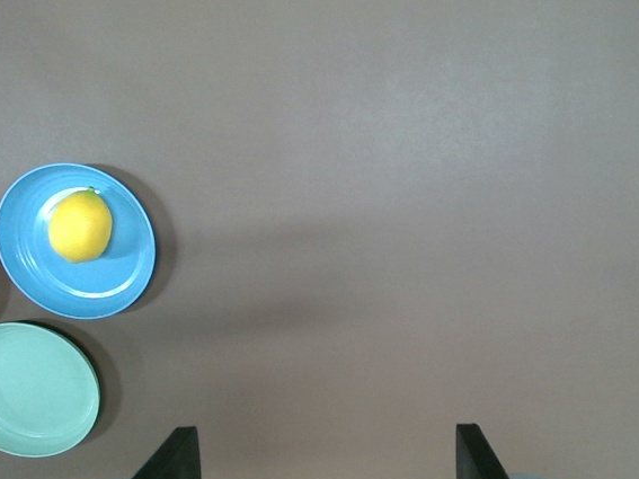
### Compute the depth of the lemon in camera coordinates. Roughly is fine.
504 millimetres.

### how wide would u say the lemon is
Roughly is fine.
80 millimetres.

